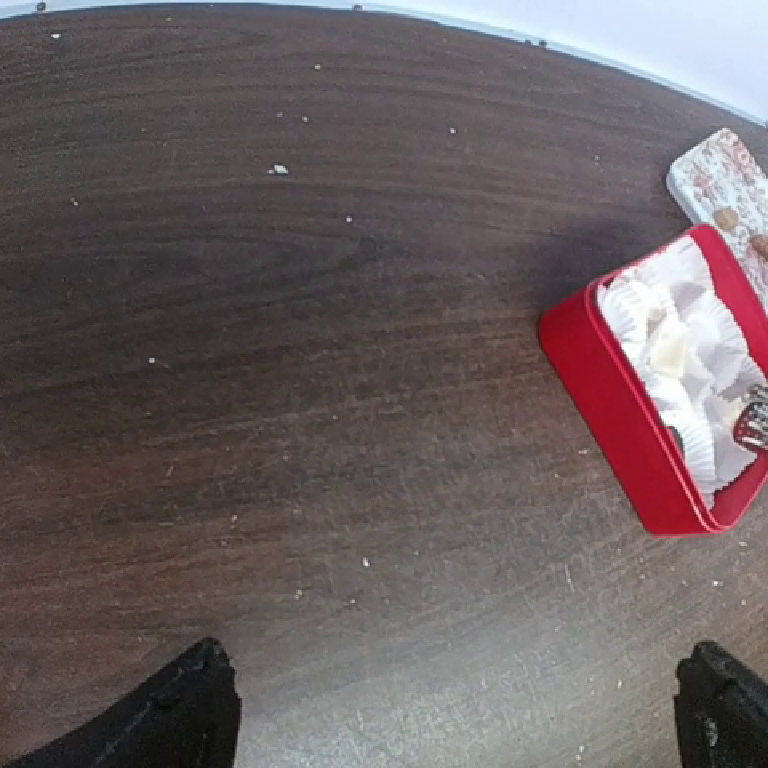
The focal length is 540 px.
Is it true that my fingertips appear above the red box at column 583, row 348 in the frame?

no

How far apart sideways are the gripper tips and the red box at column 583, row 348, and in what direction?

right 7.6 cm

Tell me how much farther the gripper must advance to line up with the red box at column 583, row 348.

approximately 24.2 cm

